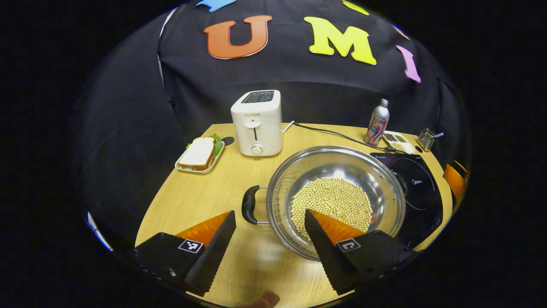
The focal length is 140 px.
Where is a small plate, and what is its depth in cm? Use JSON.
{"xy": [177, 167], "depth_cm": 32.9}
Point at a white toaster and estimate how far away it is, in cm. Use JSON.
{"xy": [255, 109], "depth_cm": 28.2}
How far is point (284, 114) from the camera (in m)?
0.599
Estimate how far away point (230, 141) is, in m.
0.436
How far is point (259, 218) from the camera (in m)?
0.234
